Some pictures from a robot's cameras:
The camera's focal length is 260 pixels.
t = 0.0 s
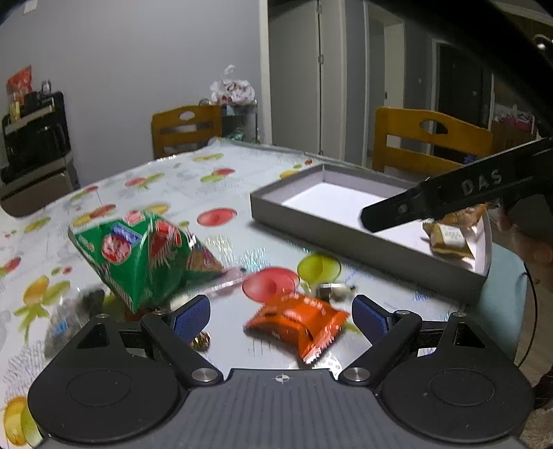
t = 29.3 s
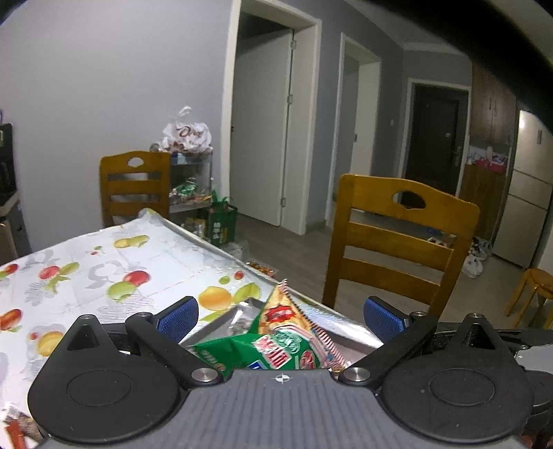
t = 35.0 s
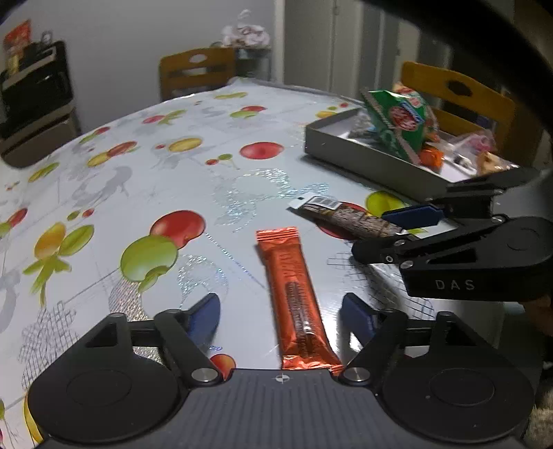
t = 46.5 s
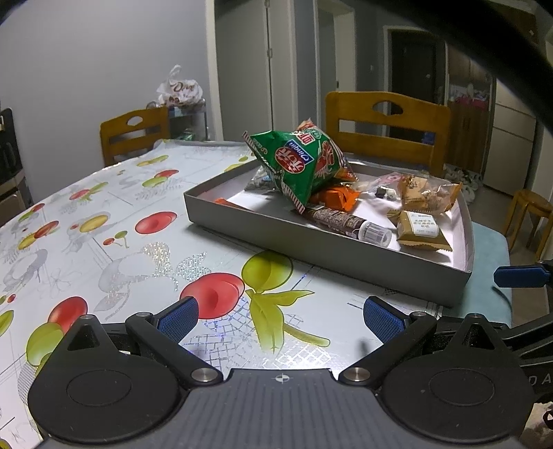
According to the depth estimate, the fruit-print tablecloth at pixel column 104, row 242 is 11.0 inches from the camera.
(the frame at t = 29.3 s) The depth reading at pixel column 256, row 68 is 89.3 inches.
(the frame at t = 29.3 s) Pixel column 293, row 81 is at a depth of 83.2 inches.
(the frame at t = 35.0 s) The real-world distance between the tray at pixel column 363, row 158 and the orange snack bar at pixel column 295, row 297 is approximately 7.4 inches.
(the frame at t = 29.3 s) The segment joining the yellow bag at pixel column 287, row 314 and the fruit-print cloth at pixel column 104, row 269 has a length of 16.1 inches.
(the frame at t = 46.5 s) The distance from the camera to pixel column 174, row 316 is 4.4 inches.
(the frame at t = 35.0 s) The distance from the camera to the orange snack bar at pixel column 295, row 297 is 6.1 inches.
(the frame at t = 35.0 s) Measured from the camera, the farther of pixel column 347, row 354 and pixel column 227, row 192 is pixel column 227, row 192.
